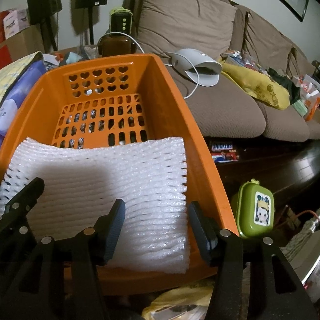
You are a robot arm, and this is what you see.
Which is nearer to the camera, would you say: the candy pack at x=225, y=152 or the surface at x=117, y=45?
The surface at x=117, y=45
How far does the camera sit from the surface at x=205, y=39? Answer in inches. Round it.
22 inches
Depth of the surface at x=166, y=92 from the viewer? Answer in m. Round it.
0.19 meters
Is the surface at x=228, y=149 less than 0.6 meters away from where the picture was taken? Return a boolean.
False
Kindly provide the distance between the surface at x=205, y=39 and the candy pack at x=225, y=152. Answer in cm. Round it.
66 centimeters
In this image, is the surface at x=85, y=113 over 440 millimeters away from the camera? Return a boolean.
False
